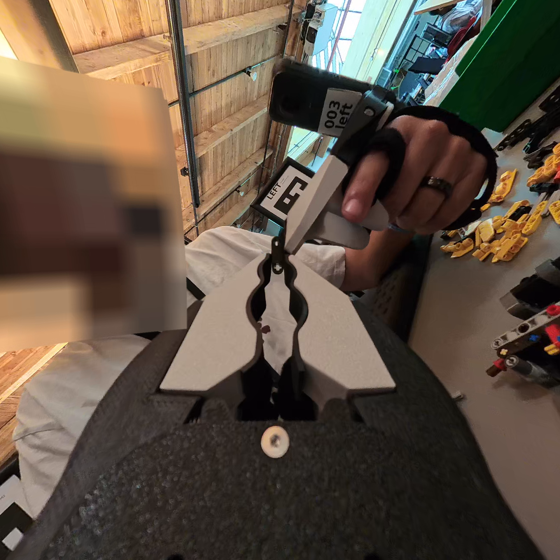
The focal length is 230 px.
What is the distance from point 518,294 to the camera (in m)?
0.144

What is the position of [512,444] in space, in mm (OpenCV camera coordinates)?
(124, 87, 125)

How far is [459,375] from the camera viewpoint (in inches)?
7.06

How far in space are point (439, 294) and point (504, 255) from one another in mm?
76

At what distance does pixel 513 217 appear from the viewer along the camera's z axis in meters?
0.216

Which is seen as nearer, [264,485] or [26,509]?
[264,485]

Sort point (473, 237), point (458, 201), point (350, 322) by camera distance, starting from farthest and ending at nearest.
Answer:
1. point (473, 237)
2. point (458, 201)
3. point (350, 322)

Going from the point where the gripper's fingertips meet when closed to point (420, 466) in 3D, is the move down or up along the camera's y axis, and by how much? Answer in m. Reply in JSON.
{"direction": "down", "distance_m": 0.052}

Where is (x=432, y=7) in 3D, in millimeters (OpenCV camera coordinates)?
(555, -994, 857)

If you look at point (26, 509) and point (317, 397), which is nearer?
point (317, 397)

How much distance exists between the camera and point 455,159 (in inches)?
6.48

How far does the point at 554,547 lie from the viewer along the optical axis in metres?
0.093

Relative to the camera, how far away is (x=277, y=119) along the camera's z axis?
0.221 m

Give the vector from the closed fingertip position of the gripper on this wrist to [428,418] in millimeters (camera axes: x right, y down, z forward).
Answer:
(37, 49, -95)

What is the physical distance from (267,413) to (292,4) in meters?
5.231

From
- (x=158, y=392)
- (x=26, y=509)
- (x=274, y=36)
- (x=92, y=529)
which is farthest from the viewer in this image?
(x=274, y=36)

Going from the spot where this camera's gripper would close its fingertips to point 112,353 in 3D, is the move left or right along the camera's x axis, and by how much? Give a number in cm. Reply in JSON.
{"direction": "left", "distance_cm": 22.5}

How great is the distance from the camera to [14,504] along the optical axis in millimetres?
448

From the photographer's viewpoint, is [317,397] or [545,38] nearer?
[317,397]

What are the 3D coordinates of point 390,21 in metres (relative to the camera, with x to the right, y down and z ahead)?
(2.100, -4.906, 4.458)

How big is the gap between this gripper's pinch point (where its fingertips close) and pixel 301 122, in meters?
0.152

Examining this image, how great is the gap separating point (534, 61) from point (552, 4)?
0.050m

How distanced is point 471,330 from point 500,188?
7.21 inches

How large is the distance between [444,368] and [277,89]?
0.274 m

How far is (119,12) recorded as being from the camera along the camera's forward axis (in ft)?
6.869

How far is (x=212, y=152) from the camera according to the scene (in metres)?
4.270

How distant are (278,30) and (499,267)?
5.613 metres
